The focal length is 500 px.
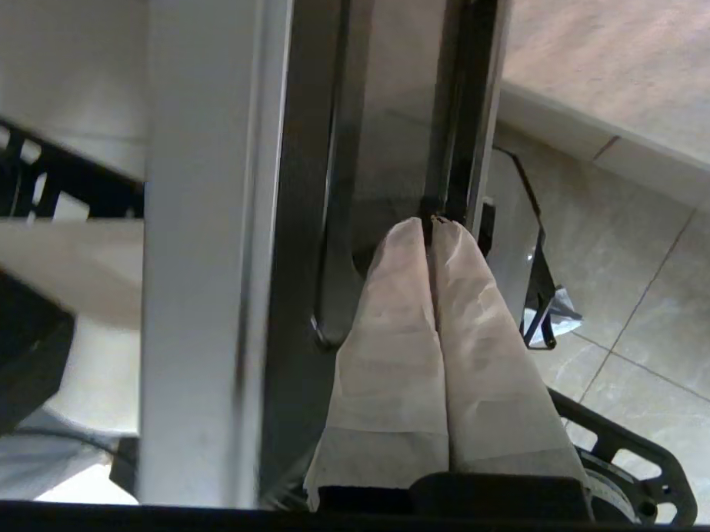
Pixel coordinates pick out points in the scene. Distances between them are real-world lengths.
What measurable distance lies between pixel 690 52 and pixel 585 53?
5.9cm

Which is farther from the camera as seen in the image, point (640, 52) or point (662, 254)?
point (662, 254)

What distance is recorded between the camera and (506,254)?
89.1 cm

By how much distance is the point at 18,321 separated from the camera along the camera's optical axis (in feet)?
0.762

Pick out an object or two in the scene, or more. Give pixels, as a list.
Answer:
- silver handle (333, 240)

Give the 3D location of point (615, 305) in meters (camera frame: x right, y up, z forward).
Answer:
(0.554, -0.084, 1.023)

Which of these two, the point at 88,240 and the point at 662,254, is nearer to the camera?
the point at 88,240

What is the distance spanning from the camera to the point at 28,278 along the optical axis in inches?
9.90

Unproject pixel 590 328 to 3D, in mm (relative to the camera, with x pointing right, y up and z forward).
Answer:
(513, -137, 1054)

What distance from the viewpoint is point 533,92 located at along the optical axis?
1.053 ft

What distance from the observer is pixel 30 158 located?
21.79 inches

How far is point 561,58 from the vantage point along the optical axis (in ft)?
1.014

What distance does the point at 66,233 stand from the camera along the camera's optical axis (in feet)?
1.046

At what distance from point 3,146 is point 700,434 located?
129.8 centimetres

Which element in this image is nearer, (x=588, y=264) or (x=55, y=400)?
(x=55, y=400)

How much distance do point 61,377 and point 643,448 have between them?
1.245ft

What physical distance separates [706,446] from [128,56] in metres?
1.498

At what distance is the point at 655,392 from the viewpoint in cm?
102.6
